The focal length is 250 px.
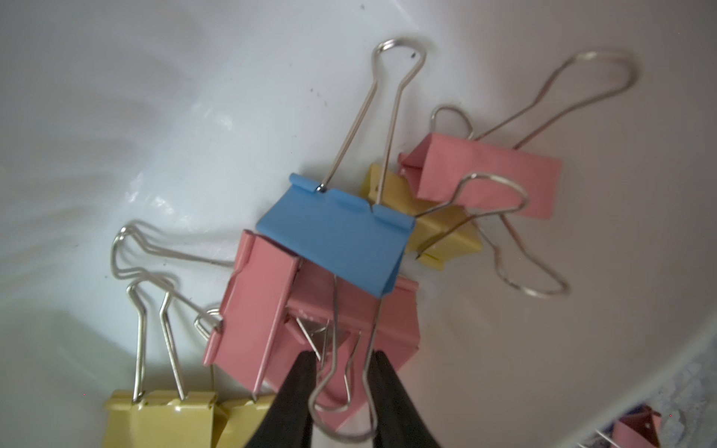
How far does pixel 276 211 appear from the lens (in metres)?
0.088

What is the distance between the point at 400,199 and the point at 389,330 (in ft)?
0.154

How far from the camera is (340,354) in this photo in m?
0.104

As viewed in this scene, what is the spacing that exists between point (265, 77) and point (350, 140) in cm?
3.7

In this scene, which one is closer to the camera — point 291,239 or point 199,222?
point 291,239

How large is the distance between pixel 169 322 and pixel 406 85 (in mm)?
141

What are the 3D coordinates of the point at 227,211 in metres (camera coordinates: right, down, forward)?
(-0.048, -0.004, 0.104)

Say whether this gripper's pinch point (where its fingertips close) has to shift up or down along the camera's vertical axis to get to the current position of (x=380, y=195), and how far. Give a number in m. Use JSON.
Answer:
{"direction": "up", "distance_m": 0.059}

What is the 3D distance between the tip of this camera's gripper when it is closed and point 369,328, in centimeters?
1.5

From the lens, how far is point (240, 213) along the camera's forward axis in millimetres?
104

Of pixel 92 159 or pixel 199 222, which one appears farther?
pixel 199 222

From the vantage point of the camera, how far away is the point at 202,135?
0.304 ft

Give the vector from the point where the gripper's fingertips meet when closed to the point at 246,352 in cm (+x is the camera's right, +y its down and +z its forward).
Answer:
(-3.8, -0.4, 0.1)

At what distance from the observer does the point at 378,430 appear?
0.221ft

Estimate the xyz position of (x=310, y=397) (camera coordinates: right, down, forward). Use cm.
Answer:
(-1.1, 5.2, 8.0)

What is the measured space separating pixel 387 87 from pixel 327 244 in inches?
2.32

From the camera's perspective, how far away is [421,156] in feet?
0.275

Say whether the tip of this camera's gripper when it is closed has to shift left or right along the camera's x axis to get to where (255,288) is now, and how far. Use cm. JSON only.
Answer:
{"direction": "left", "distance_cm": 3.3}

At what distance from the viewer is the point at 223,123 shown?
0.303 ft

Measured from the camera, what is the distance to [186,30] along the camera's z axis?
8.1 centimetres

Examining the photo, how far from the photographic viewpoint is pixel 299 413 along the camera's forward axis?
0.065 meters

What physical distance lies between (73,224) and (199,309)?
56 mm

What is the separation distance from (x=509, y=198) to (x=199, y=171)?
114mm

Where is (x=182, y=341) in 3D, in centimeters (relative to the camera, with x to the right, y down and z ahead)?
(-7.8, 5.4, 12.2)
